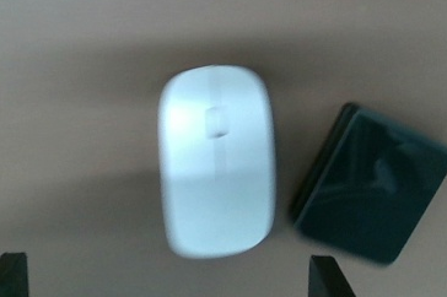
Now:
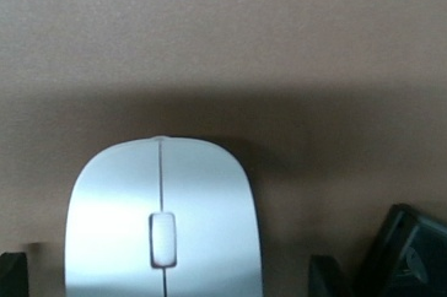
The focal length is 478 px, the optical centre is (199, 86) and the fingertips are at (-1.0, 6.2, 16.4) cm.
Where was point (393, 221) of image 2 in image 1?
[344, 112]
